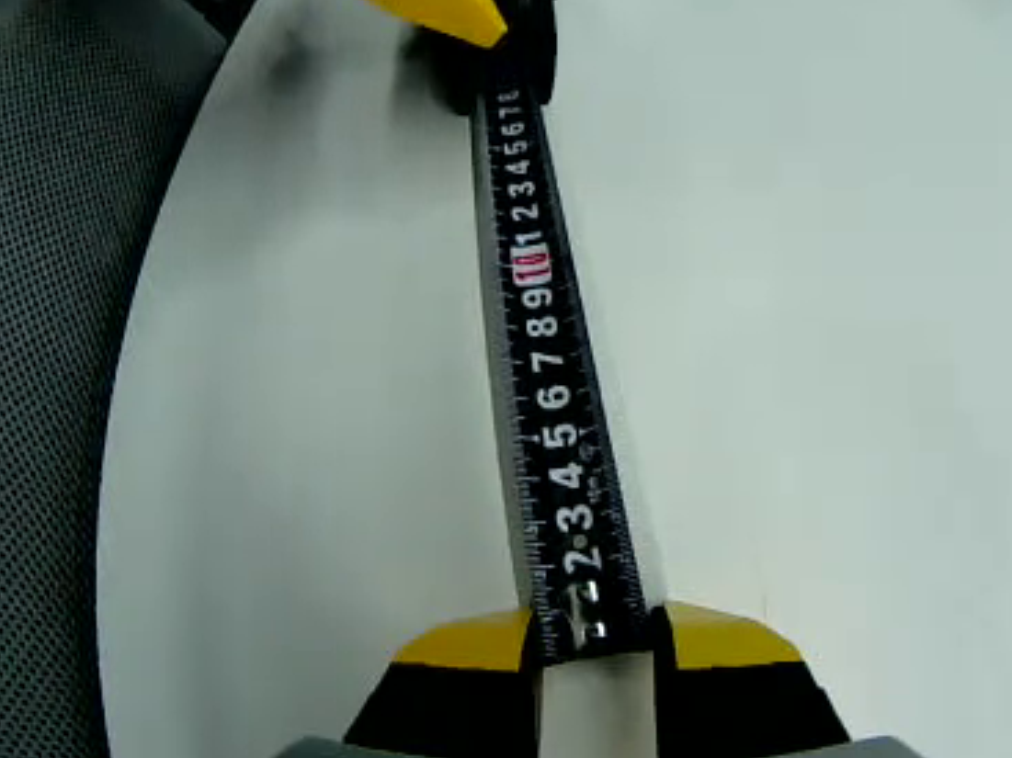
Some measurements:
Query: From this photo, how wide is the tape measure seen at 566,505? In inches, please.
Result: 1.0 in
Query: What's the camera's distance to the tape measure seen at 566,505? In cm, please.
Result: 12.7 cm
